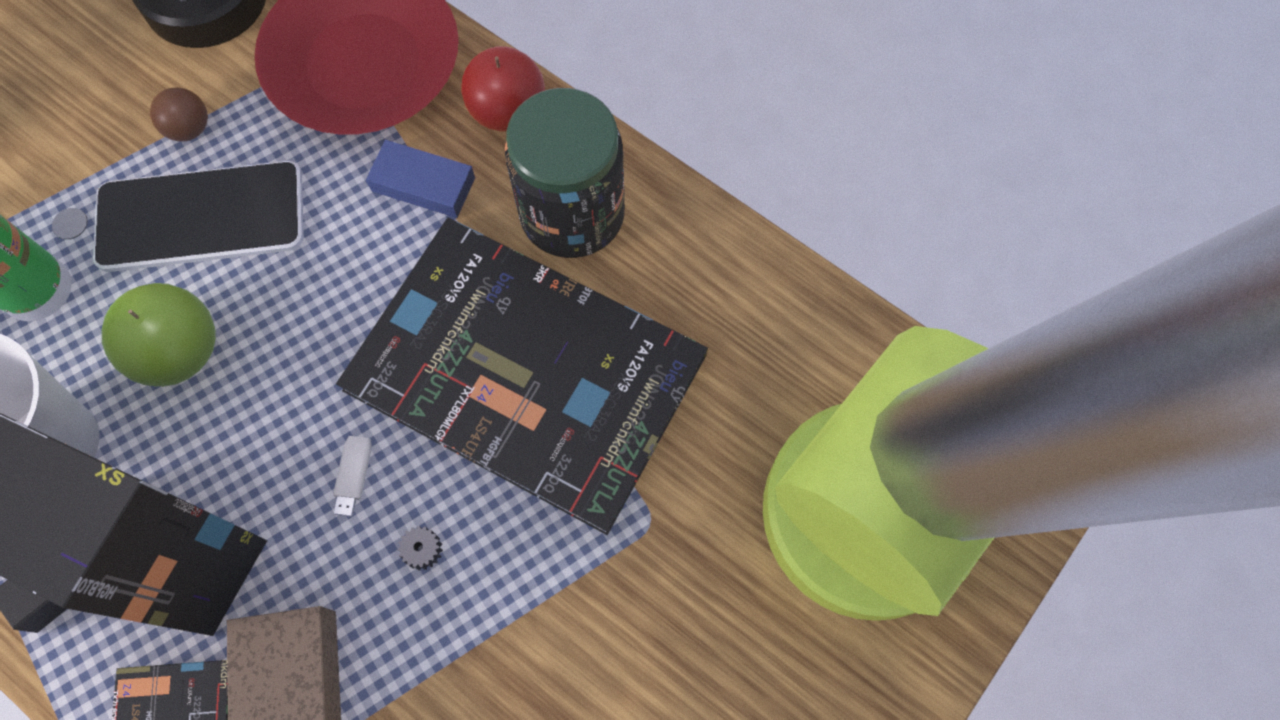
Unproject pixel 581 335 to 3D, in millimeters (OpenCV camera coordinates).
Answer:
(-41, -17, 713)

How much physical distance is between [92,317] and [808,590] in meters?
0.539

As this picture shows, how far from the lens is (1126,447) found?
0.320 m

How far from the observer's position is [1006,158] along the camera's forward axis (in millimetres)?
1581

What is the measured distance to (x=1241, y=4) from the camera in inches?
66.02

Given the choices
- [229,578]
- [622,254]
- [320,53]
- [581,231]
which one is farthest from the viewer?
[320,53]

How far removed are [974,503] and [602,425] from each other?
12.14 inches

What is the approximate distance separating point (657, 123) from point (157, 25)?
2.993 feet

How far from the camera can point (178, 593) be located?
1.946ft

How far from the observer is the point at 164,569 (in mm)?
566

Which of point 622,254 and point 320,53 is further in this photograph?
point 320,53

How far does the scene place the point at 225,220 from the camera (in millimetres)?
752

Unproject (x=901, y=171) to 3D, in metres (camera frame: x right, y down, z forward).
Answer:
(0.403, -0.291, 1.574)

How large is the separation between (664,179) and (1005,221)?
94.2 cm

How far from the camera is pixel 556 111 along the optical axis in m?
0.665

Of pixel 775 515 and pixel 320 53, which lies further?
pixel 320 53

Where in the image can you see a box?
(113, 538)

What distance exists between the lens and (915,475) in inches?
18.51

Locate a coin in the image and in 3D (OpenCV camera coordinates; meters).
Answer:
[69,223], at (-0.424, -0.101, 0.758)
